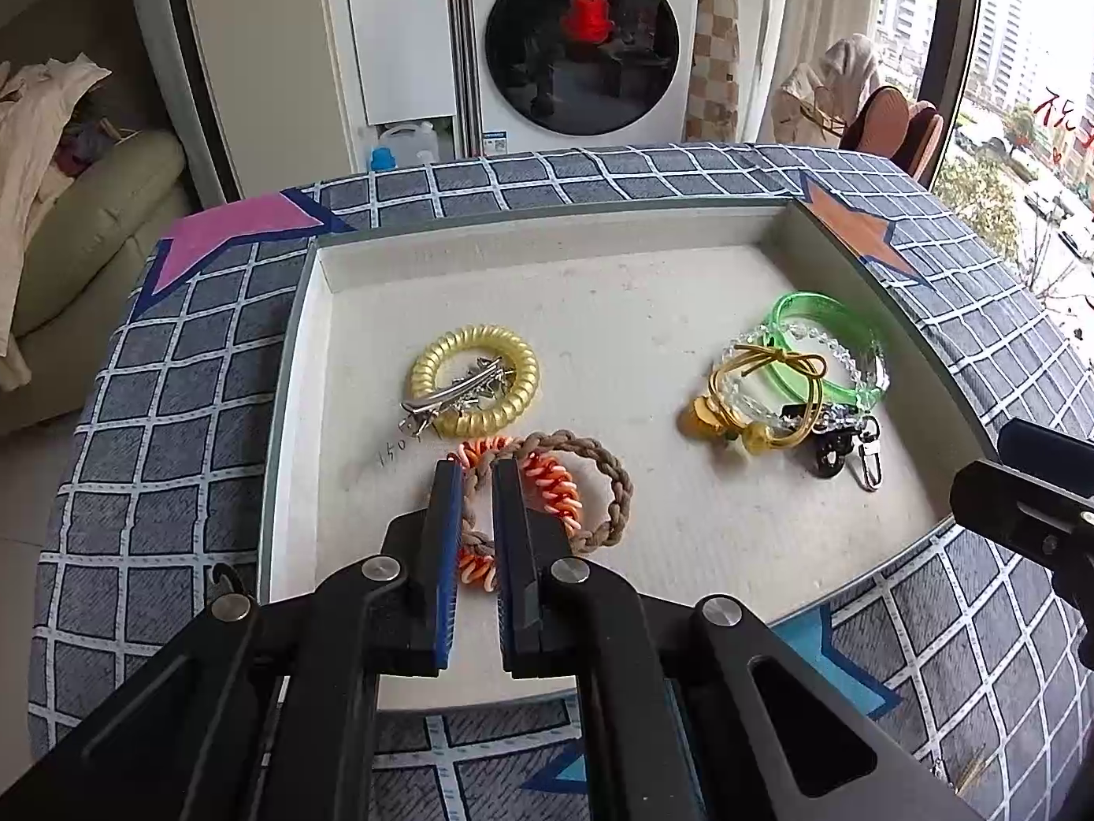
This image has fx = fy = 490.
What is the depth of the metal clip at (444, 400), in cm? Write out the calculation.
Real size ≈ 5.0 cm
Endpoints: (399, 425), (506, 367)
Size in the image = √((506 − 399)² + (425 − 367)²) = 122 px
Depth = focal length × real size ÷ size in the image = 490 × 5.0 ÷ 122 = 20.1 cm
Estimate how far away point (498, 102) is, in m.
1.083
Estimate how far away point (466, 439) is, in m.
0.184
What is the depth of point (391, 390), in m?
0.207
